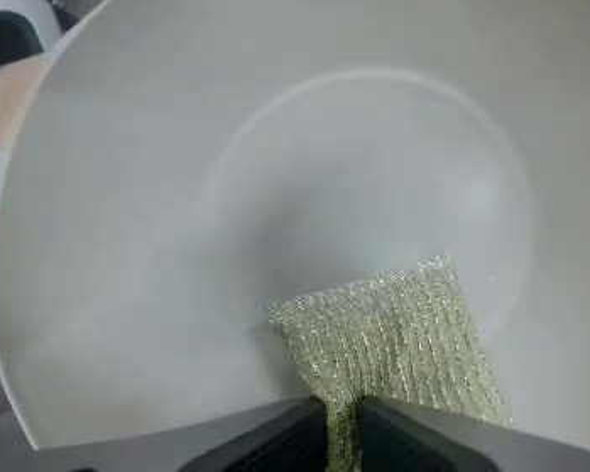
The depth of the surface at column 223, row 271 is 5.6 inches.
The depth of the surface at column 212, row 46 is 5.2 inches.
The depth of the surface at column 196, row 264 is 5.6 inches.
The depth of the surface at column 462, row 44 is 4.6 inches.
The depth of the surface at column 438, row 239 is 4.7 inches.
